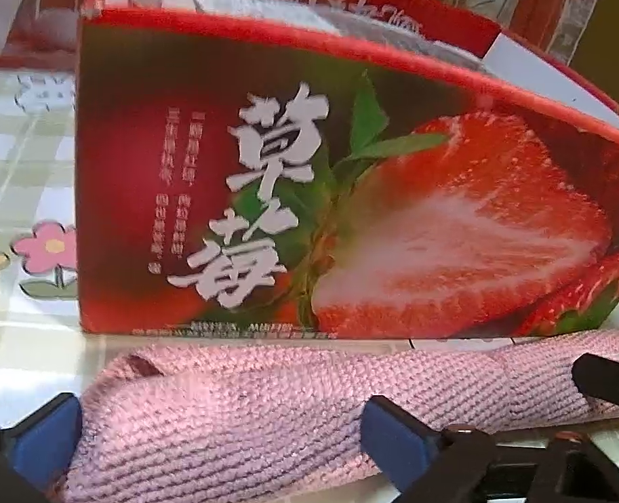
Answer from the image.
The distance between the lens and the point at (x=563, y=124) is 16.6 cm.
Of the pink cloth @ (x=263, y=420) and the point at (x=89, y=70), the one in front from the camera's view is the point at (x=89, y=70).
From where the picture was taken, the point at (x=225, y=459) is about 13.9 cm away.
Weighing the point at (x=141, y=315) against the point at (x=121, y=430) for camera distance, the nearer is the point at (x=121, y=430).
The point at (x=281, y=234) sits 16.9 cm from the camera.
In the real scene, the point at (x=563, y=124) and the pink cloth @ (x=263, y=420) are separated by 14.7 cm, point to point.
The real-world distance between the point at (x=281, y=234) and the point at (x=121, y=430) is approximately 8.1 cm.
